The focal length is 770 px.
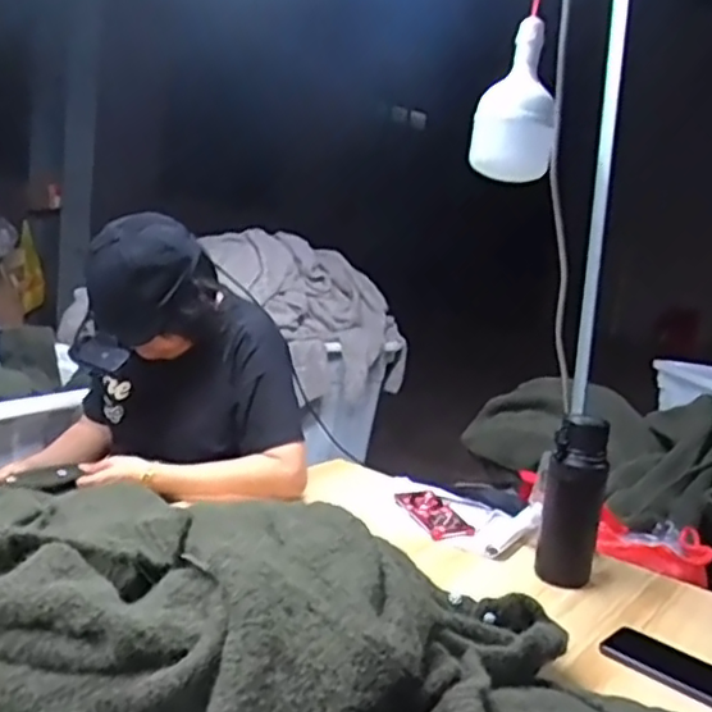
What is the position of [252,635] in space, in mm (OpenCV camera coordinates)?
(-80, 217, 600)

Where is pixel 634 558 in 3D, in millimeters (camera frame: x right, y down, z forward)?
(451, 328, 1230)

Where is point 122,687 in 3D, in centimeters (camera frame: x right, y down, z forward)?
(-17.1, 24.2, 57.0)

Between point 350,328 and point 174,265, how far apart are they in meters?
1.158

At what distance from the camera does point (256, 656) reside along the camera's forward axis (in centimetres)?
59.4

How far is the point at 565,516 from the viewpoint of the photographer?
108.3cm

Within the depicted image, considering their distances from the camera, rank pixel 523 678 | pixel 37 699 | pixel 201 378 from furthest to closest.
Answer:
pixel 201 378 → pixel 523 678 → pixel 37 699

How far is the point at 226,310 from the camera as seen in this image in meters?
1.344

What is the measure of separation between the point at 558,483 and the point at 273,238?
1.537m

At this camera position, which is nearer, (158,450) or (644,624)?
(644,624)

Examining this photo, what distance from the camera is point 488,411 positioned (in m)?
1.740

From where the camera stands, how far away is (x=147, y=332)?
1180mm

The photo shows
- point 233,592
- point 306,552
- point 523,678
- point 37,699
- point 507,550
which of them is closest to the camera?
point 37,699

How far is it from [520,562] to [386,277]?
1308mm

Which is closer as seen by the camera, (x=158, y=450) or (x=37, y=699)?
(x=37, y=699)

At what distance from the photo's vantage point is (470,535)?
1.190 meters

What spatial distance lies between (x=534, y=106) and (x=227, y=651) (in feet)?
2.722

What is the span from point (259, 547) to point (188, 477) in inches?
21.04

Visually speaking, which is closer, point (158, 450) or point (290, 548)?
point (290, 548)

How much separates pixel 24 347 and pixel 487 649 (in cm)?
156.1

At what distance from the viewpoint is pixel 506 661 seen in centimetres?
77.2

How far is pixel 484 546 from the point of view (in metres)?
1.147

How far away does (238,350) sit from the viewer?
130.5cm
